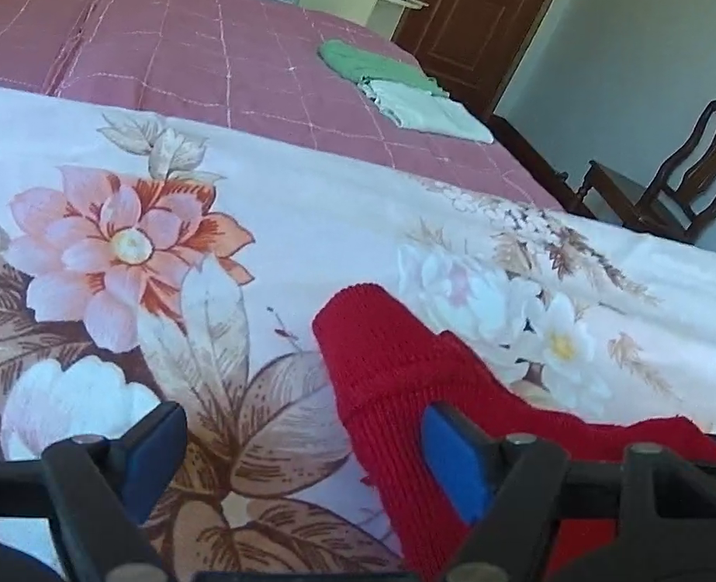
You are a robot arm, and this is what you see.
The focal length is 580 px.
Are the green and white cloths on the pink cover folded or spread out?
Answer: They are folded.
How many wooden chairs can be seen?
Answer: One
Say the depth of the wooden chair near <690, 178>.
Answer: The range from the camera to the wooden chair near <690, 178> is 87 inches.
Check whether the distance from the camera to the pink checked bed near <209, 62> exceeds 60 inches. Write 1 for yes and 0 for no.
Answer: 0
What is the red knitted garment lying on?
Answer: A floral-patterned sheet
